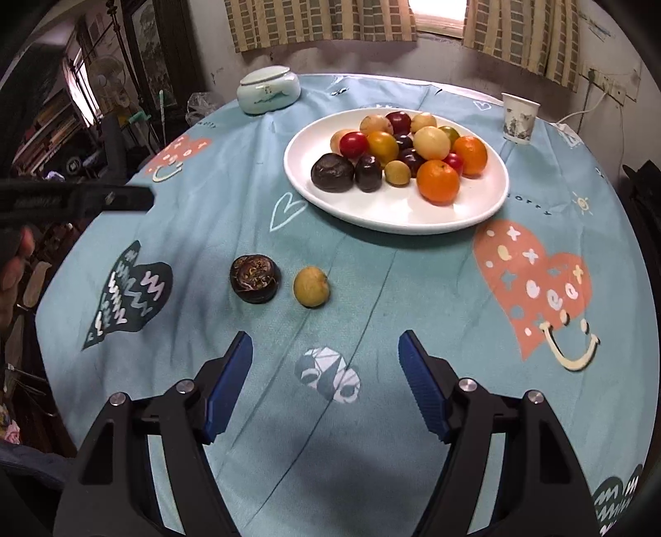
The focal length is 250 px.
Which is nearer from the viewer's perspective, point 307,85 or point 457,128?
point 457,128

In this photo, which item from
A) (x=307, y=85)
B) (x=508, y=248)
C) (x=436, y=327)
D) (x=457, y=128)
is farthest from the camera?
(x=307, y=85)

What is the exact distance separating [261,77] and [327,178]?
13.75 inches

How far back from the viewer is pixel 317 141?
30.0 cm

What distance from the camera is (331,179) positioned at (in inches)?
9.45

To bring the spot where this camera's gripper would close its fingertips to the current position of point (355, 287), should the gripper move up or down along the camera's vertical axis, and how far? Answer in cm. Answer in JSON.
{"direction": "up", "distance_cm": 2.3}

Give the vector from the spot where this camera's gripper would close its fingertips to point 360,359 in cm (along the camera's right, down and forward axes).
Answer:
(2.2, 2.5, 3.7)

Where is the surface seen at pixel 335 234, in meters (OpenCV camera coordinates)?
(0.007, -0.031, 0.223)

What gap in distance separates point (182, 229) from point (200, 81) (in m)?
1.57

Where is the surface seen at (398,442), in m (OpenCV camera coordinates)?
(0.045, 0.110, 0.131)

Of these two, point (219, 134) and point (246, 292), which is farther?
point (219, 134)

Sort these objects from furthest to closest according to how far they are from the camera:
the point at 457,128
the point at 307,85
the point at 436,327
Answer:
the point at 307,85 → the point at 457,128 → the point at 436,327

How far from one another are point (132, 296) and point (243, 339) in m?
0.20

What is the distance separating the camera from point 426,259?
200mm

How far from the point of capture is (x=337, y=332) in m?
0.18

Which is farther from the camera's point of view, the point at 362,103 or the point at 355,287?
the point at 362,103

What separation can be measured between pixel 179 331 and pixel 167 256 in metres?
0.10

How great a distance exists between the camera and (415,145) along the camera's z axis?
0.23 metres

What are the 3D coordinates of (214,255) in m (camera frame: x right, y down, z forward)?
(-0.111, -0.014, 0.233)

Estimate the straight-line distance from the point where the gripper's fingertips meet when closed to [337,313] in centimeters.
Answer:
5.8

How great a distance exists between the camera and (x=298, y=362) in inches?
6.69

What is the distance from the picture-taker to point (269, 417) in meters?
0.15

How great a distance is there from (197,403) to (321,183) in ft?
0.73

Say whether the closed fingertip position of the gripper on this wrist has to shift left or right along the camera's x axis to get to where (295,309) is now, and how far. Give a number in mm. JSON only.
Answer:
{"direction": "left", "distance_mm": 25}

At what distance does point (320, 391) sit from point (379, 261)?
0.11 metres

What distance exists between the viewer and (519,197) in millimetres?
232

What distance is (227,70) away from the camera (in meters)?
1.07
